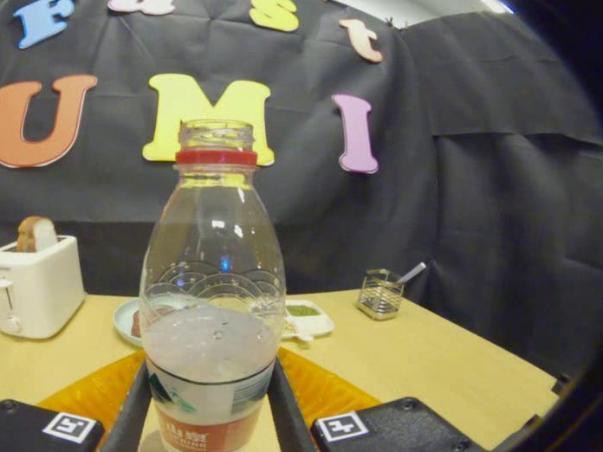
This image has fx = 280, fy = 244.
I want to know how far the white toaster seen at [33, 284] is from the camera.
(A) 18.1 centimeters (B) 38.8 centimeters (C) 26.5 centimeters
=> (C)
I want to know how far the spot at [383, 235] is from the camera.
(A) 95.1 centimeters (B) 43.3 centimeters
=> (A)
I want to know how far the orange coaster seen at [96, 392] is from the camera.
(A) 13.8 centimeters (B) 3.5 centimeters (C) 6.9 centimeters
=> (C)
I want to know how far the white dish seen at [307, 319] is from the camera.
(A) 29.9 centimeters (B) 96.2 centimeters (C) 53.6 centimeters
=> (C)
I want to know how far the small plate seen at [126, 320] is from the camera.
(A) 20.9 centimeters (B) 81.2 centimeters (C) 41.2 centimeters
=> (C)
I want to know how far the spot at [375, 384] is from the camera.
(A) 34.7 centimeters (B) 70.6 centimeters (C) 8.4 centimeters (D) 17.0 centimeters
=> (A)
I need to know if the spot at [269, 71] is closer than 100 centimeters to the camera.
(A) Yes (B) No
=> (A)
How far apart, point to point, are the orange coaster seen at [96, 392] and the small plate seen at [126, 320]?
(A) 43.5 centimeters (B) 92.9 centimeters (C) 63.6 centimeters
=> (A)
